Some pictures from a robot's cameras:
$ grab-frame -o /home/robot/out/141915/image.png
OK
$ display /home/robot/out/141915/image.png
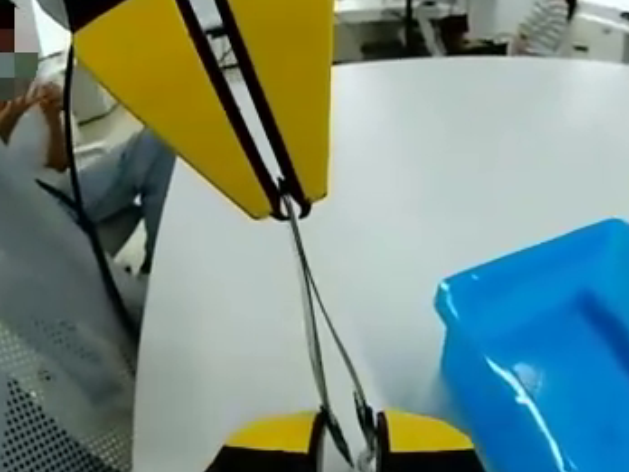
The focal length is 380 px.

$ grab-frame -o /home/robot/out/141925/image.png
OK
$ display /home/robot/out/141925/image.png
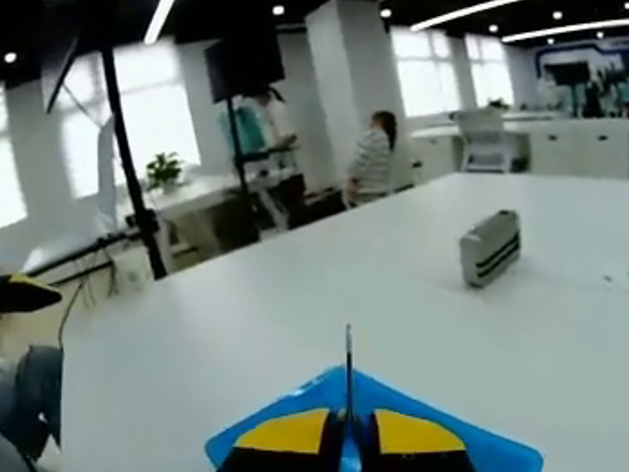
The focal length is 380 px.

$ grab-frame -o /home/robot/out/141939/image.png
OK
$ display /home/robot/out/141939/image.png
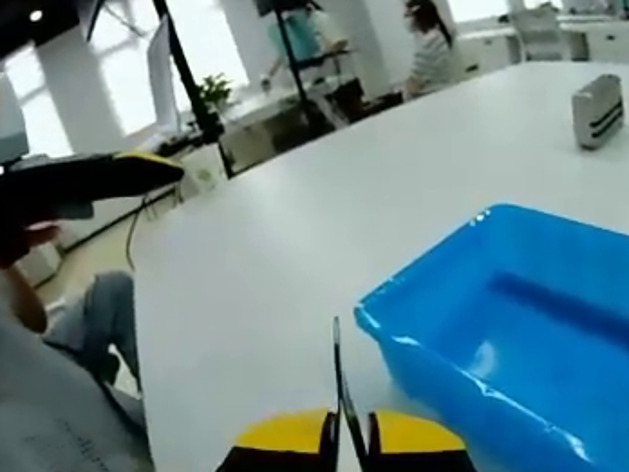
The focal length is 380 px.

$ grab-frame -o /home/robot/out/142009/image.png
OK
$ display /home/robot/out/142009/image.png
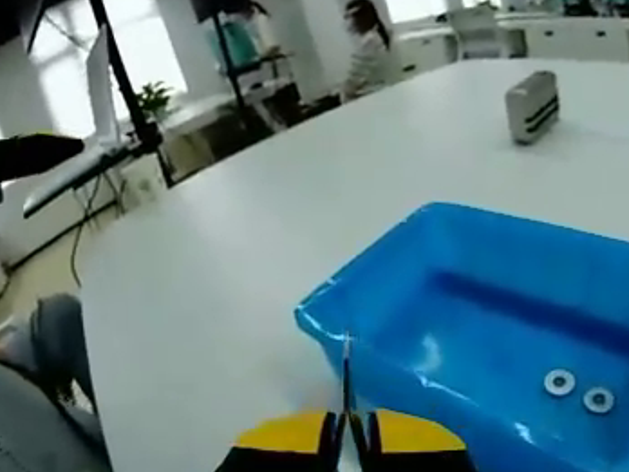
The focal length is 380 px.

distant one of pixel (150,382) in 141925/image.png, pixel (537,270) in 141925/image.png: pixel (537,270) in 141925/image.png
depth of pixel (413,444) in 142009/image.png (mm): 78
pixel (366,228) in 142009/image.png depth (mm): 341
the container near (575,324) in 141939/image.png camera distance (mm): 171
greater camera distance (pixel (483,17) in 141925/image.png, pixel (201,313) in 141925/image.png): pixel (483,17) in 141925/image.png
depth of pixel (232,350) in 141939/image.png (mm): 267
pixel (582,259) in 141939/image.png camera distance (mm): 168
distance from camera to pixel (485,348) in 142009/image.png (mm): 185
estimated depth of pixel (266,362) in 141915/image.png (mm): 180
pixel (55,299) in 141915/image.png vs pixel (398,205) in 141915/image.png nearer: pixel (55,299) in 141915/image.png
